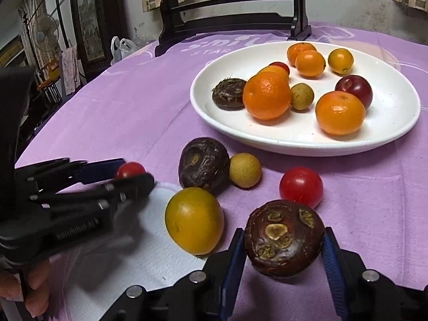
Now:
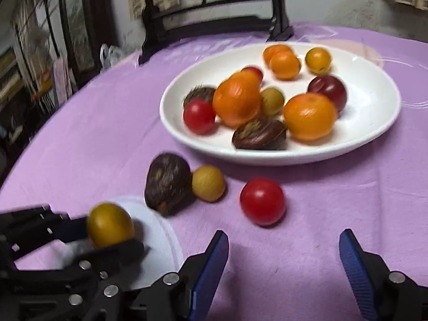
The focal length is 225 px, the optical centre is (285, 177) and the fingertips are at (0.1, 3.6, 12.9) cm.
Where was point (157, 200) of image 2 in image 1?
[200, 181]
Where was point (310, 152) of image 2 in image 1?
[342, 145]
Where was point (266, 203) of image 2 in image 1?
[306, 191]
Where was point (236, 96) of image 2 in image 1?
[268, 89]
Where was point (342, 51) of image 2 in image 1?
[360, 53]
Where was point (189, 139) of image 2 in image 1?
[225, 126]
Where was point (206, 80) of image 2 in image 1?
[234, 72]
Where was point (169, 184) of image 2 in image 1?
[212, 165]
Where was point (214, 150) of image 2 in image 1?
[251, 138]
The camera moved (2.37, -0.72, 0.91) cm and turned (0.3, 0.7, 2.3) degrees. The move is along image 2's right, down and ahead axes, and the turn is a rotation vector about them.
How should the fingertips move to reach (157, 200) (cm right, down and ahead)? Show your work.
In image 1: (200, 181)
Lens distortion: too large to triangulate
Depth ≈ 13.6 cm
Right of the camera ≈ -8.8 cm
Down from the camera ≈ 1.6 cm
Offset = (right, down, depth) - fingertips = (-8.8, 1.6, 13.6) - (0.1, 3.6, 12.9) = (-8.9, -2.0, 0.7) cm
If I closed now, would that point be between the fingertips? no
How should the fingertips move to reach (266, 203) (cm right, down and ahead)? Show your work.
In image 1: (306, 191)
Lens distortion: small
Corrected for the turn = (306, 191) rotated by (-0.3, -0.7, -2.3) degrees = (304, 191)
Shift in x = 304 - 266 = 38 px
Pixels from centre = 304 - 285 = 19 px
Depth = (focal length × move right - pixels from centre × move ahead) / shift = (225 × 2.37 - 19 × 0.91) / 38 = (533.25 - 17.29) / 38 = 515.96 / 38 = 13.6 cm
Right of the camera = (x - centre x) × depth / focal length = (266 - 285) × 13.6 / 225 = -1.1 cm
Down from the camera = (y - centre y) × depth / focal length = (203 - 177) × 13.6 / 225 = 1.6 cm
Offset = (right, down, depth) - fingertips = (-1.1, 1.6, 13.6) - (0.1, 3.6, 12.9) = (-1.2, -2.0, 0.7) cm
If I closed now, would that point be between the fingertips? maybe
